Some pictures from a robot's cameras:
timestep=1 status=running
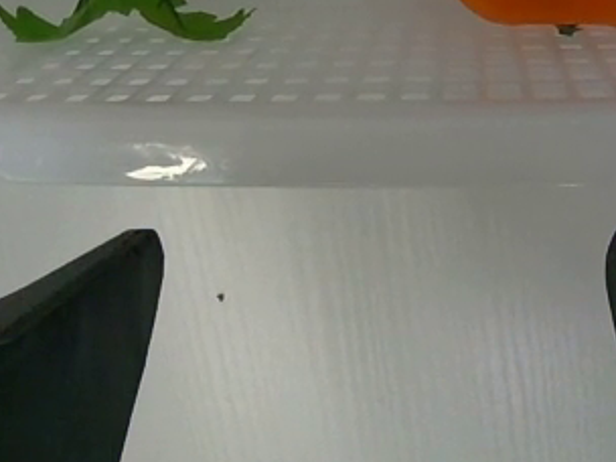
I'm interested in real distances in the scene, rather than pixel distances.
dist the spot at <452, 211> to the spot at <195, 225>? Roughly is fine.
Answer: 0.09 meters
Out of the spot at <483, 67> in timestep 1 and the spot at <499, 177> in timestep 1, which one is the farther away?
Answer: The spot at <483, 67> in timestep 1
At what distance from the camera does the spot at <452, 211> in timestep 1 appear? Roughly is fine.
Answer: 0.27 meters
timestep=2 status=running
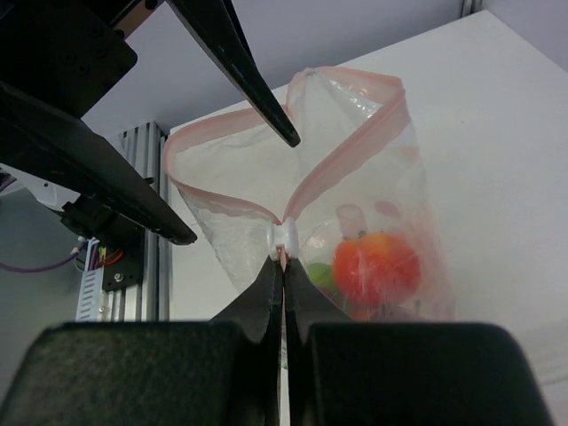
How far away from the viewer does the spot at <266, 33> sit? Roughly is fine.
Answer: 0.69 meters
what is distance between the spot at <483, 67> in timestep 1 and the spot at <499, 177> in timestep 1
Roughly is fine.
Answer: 0.04 meters
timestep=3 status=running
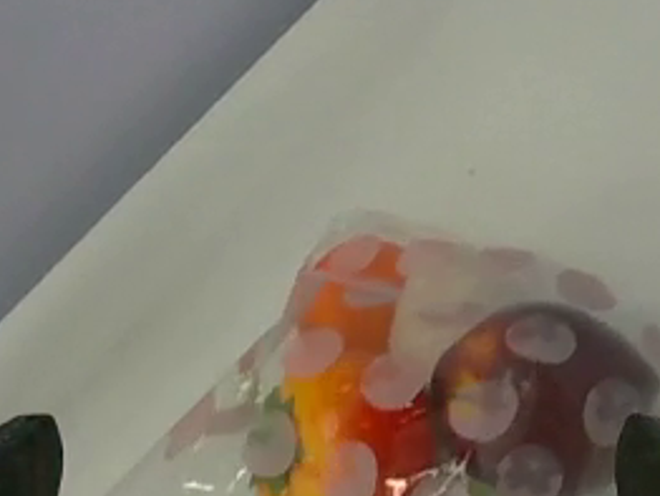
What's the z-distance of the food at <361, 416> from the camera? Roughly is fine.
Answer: 0.41 meters
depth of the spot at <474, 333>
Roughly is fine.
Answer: 0.41 meters
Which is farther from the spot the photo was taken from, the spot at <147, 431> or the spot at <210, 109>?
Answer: The spot at <210, 109>
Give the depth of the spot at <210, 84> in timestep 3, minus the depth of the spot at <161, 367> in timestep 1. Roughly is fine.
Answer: 0.53 meters
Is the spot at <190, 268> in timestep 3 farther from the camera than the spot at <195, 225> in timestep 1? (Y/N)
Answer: Y
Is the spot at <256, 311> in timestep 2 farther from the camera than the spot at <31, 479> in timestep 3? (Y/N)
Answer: N
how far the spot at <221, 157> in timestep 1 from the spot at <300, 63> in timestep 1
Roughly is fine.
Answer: 0.05 meters
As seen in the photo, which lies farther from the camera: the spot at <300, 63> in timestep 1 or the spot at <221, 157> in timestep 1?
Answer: The spot at <300, 63> in timestep 1
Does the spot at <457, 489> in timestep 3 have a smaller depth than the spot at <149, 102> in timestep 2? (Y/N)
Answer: Y
